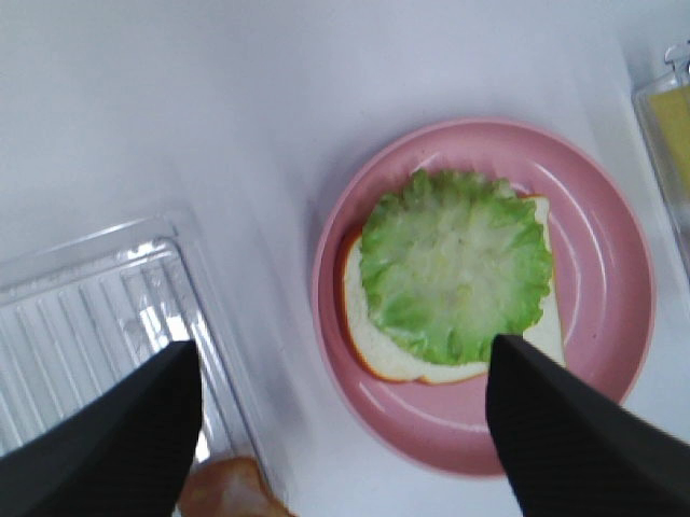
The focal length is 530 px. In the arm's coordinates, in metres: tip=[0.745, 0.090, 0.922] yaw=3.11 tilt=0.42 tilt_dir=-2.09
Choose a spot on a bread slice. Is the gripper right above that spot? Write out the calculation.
Bread slice: at (382, 355)
Spot straight below the gripper: (266, 290)
Gap right in the picture ≈ 0.062 m
Gap up in the picture ≈ -0.034 m
Picture right, in the arm's axes = (cos(yaw), sin(yaw)) = (cos(3.11), sin(3.11)) = (-1.000, 0.032)
Picture up, in the arm's axes = (-sin(yaw), cos(yaw)) = (-0.032, -1.000)
Move = gap right × picture right + gap up × picture up = 0.062 × (-1.000, 0.032) + (-0.034) × (-0.032, -1.000) = (-0.061, 0.036) m
Target = tip + move = (0.745, 0.090) + (-0.061, 0.036) = (0.684, 0.126) m
Length of the move = √((-0.061)² + 0.036²) = 0.071 m
Lined up (within 0.02 m)? 0.071 ≥ 0.02, so no
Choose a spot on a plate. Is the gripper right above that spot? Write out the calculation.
Plate: at (435, 424)
Spot straight below the gripper: (266, 290)
Gap right in the picture ≈ 0.102 m
Gap up in the picture ≈ -0.079 m
Picture right, in the arm's axes = (cos(yaw), sin(yaw)) = (cos(3.11), sin(3.11)) = (-1.000, 0.032)
Picture up, in the arm's axes = (-sin(yaw), cos(yaw)) = (-0.032, -1.000)
Move = gap right × picture right + gap up × picture up = 0.102 × (-1.000, 0.032) + (-0.079) × (-0.032, -1.000) = (-0.099, 0.082) m
Target = tip + move = (0.745, 0.090) + (-0.099, 0.082) = (0.646, 0.172) m
Length of the move = √((-0.099)² + 0.082²) = 0.129 m
Lined up (within 0.02 m)? 0.129 ≥ 0.02, so no
